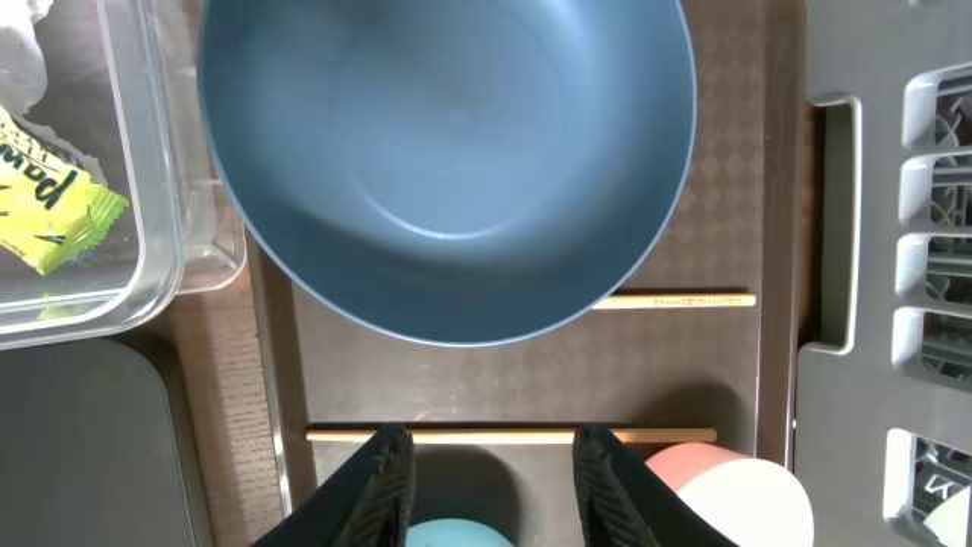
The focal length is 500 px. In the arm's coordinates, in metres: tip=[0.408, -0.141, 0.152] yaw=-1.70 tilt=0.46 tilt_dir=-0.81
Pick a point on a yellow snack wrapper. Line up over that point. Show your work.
Yellow snack wrapper: pixel (63, 210)
Spot straight below the gripper: (405, 330)
Gap right in the image ≈ -0.119 m
Gap up in the image ≈ 0.047 m
Image right, in the arm's axes = (cos(yaw), sin(yaw)) = (cos(-1.70), sin(-1.70)) = (-0.129, -0.992)
Image up, in the arm's axes = (-sin(yaw), cos(yaw)) = (0.992, -0.129)
Move = gap right × image right + gap up × image up = -0.119 × (-0.129, -0.992) + 0.047 × (0.992, -0.129) = (0.062, 0.112) m
New position = tip + move = (0.408, -0.141) + (0.062, 0.112) = (0.470, -0.029) m
Distance to move = √(0.062² + 0.112²) = 0.128 m
Already lined up (within 0.02 m)? 0.128 ≥ 0.02, so no
